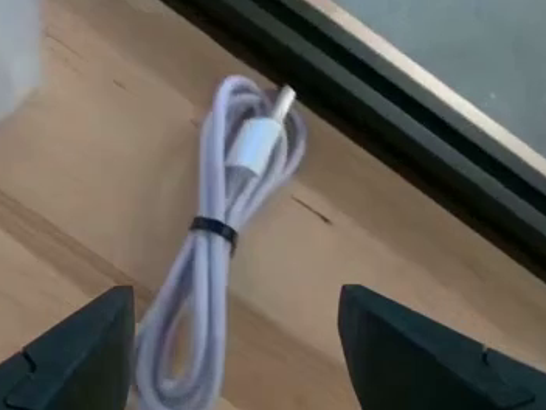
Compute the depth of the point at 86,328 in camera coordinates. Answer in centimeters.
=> 7.8
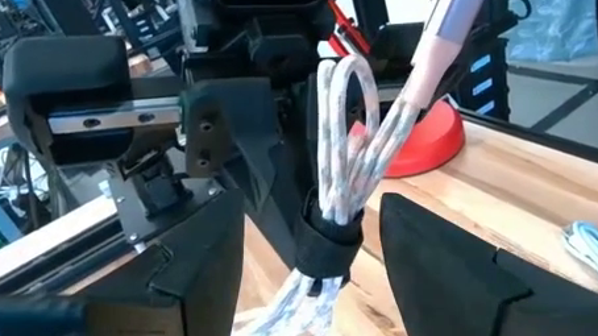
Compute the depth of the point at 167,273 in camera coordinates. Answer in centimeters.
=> 6.5
